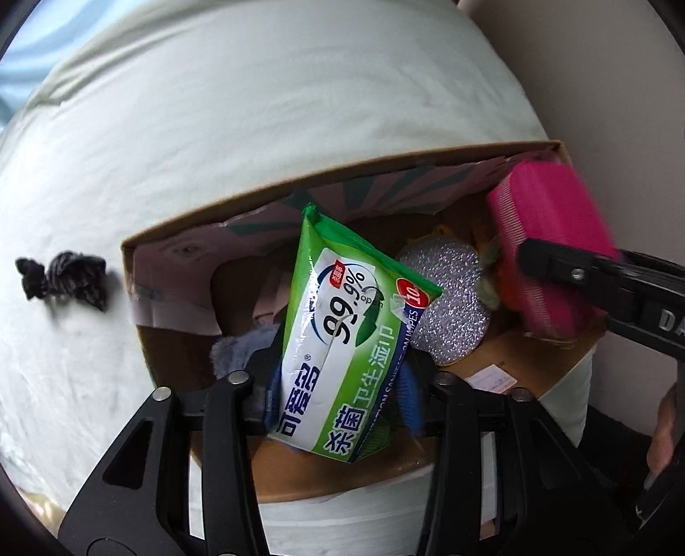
Please compare point [417, 252] and point [348, 357] and say which is nearer to the camera.
point [348, 357]
Can you tell me which is farther away, point [564, 303] or point [134, 320]?
point [134, 320]
How far back from the lens is point [334, 136], in inches? Round it. Digits only.
8
Checking: how far is point [417, 252] from point [237, 377], in inches? Round it. Digits only.
6
Between point [237, 377] and point [458, 208], which is nearer the lens?
point [237, 377]
What's the straight distance from point [334, 136] over to point [458, 208], in inches? Round it. Digits only.
5
